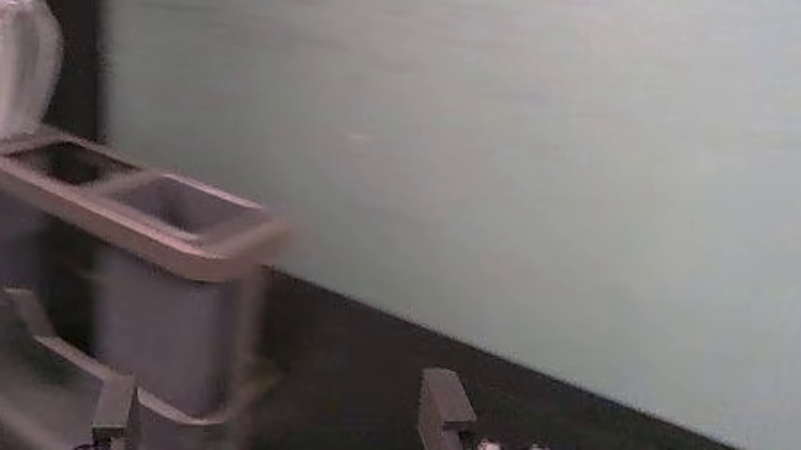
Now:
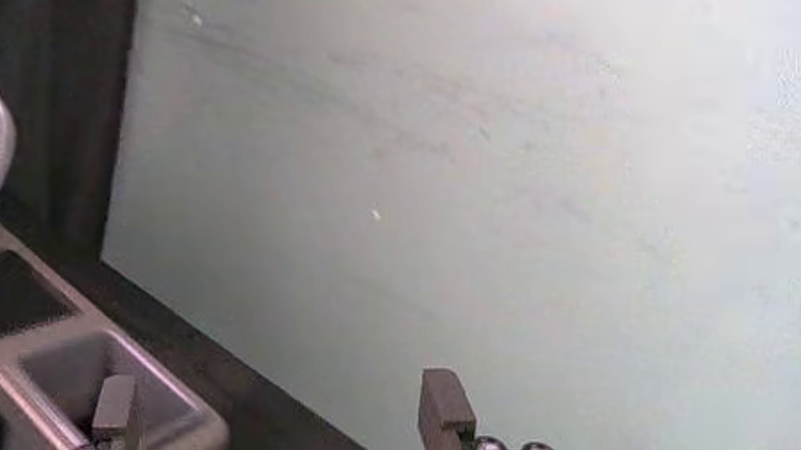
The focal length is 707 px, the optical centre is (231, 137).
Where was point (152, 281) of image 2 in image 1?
hidden
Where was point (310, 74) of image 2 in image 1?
[277, 19]
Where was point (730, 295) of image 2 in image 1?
[676, 143]
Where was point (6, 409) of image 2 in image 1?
[107, 231]
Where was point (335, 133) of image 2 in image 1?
[308, 69]
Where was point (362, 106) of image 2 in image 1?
[329, 40]
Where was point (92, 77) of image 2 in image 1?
[70, 59]
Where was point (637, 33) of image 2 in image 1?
out of view
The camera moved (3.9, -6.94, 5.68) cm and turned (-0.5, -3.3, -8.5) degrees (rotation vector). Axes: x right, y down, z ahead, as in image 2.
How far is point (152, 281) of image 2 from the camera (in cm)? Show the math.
Same point in image 1: hidden, so can't triangulate
Depth by eye ≈ 106.8 cm
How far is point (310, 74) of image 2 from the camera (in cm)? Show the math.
Same point in image 1: (277, 19)
Lens distortion: small
With the camera's turn undone = (277, 19) rotated by (0.5, 3.3, 8.5) degrees = (336, 23)
Shift in y = 23 − 74 = -51 px
Pixels from centre = 23 − 137 = -114 px
Depth = (focal length × move down − pixels from centre × move ahead) / shift = (707 × (-6.94) − (-114) × 5.68) / (-51) = (-4906.58 − (-647.52)) / (-51) = -4259.06 / (-51) = 83.5 cm
